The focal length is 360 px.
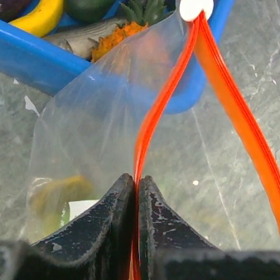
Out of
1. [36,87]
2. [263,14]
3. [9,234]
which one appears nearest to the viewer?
[9,234]

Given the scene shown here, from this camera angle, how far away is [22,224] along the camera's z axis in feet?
1.264

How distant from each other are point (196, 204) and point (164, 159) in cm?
6.9

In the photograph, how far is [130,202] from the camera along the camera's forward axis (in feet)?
0.380

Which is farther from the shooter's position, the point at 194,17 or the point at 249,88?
the point at 249,88

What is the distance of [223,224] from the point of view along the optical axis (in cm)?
43.7

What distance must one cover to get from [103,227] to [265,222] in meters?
0.407

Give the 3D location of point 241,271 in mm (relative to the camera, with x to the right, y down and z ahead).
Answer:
(9, 12, 32)

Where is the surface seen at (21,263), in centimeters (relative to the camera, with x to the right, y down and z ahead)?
(-1.1, 1.2, 3.4)

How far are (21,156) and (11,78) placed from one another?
0.106m

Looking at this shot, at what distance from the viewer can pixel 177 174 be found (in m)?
0.450

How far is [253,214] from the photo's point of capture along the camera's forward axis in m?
0.451

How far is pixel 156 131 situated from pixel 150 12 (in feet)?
0.513

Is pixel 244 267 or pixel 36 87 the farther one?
pixel 36 87

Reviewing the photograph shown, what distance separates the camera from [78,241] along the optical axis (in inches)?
3.16

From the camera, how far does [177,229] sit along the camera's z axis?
8.8 cm

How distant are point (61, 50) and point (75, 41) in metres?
0.110

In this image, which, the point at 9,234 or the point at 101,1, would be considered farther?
the point at 101,1

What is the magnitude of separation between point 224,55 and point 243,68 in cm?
3.5

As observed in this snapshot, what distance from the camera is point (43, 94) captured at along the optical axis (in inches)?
17.86

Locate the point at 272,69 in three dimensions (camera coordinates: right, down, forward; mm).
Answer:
(212, -113, 565)

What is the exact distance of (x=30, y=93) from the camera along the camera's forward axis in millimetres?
451

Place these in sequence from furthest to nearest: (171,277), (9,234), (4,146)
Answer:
(4,146)
(9,234)
(171,277)
